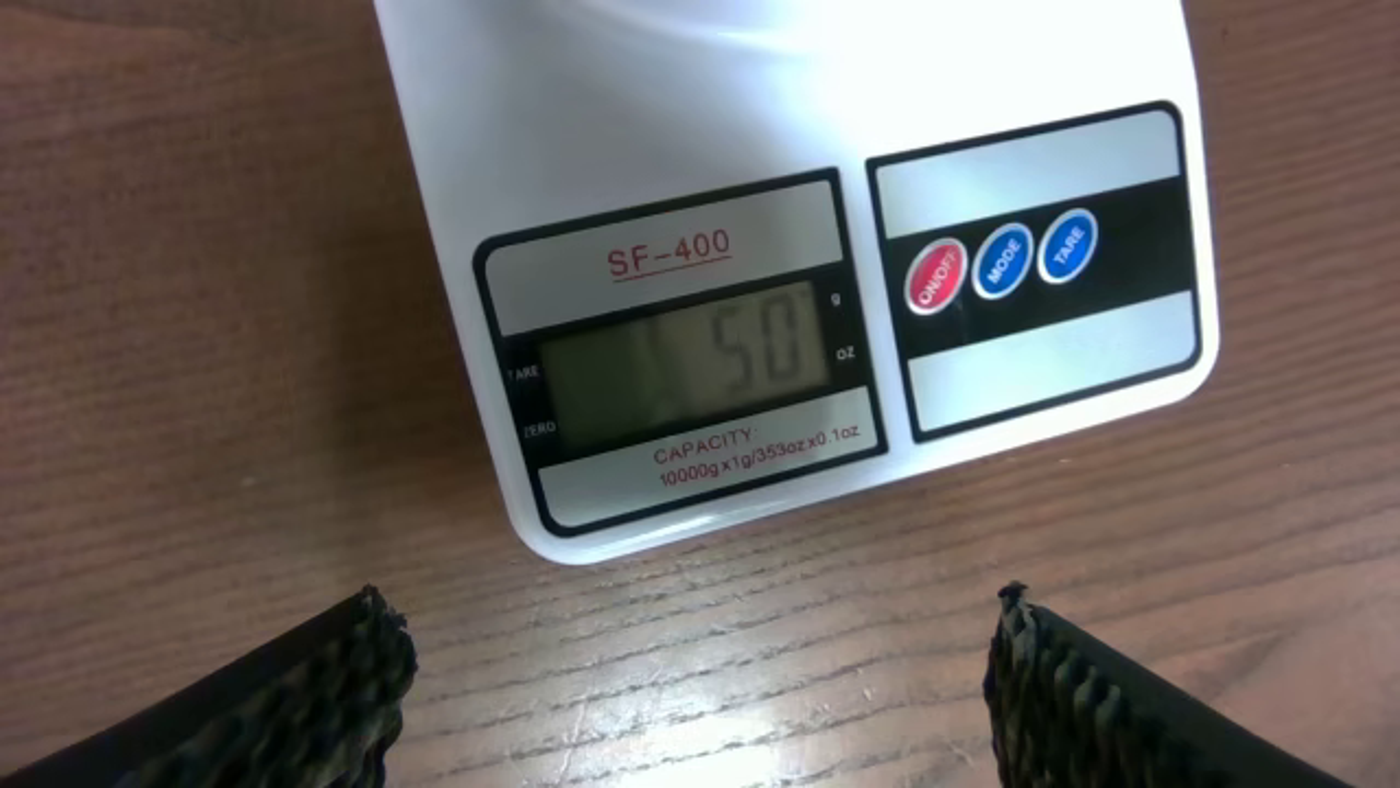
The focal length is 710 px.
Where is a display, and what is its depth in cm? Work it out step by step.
Pixel: (668, 362)
Edges: (552, 398), (821, 331)
Size in the image = √((821 - 552)² + (398 - 331)²) = 277 px
True size ≈ 5.2 cm
Depth = focal length · true size / size in the image = 710 · 5.2 / 277 = 13.3 cm
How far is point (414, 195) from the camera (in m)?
0.142
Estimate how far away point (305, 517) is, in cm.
13.9
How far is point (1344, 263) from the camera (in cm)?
17.3
